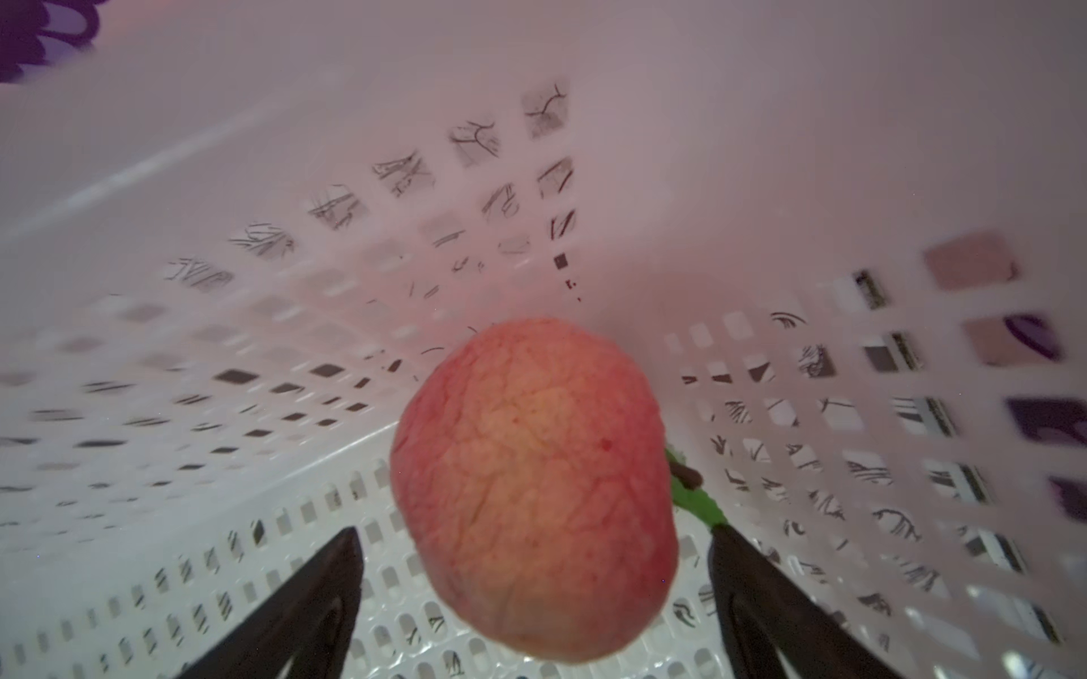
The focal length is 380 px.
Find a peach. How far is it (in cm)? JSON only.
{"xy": [533, 488], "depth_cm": 7.0}
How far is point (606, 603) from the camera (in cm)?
7.1
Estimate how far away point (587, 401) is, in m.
0.074
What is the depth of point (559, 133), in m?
0.057
